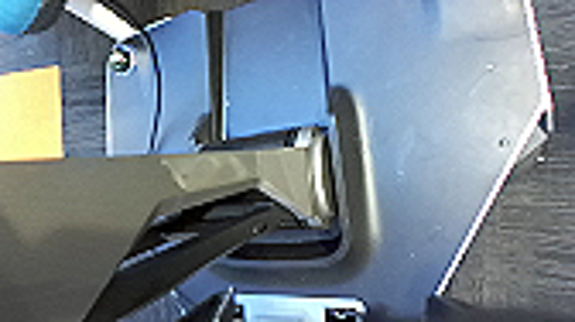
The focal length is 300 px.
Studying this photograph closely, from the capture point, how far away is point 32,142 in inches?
43.39

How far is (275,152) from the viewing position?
0.898 ft

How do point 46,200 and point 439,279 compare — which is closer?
point 46,200

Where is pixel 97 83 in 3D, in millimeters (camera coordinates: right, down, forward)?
(-616, -271, 1008)

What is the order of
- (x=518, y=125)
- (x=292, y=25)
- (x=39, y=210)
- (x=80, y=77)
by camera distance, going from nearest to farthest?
1. (x=39, y=210)
2. (x=518, y=125)
3. (x=292, y=25)
4. (x=80, y=77)

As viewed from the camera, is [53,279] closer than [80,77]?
Yes

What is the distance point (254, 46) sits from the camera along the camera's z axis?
495 millimetres

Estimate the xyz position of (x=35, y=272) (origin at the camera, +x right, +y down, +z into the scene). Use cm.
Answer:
(-8.0, 3.6, 9.7)

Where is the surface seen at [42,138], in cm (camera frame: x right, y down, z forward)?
(-86.4, -9.1, 108.4)

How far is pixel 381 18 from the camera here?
1.269 ft

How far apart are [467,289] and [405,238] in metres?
0.37

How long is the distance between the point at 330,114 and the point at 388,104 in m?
0.07

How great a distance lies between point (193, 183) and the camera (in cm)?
17.0

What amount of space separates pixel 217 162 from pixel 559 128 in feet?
2.14

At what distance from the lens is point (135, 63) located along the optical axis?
1.757 ft

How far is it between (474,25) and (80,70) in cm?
115.8

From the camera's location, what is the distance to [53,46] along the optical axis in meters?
1.07

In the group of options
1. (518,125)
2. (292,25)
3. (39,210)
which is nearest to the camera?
(39,210)

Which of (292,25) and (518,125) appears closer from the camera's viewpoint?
(518,125)

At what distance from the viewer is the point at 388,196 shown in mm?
371

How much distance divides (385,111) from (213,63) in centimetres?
28.8

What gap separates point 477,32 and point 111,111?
59.1 centimetres

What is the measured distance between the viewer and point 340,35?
1.334 ft
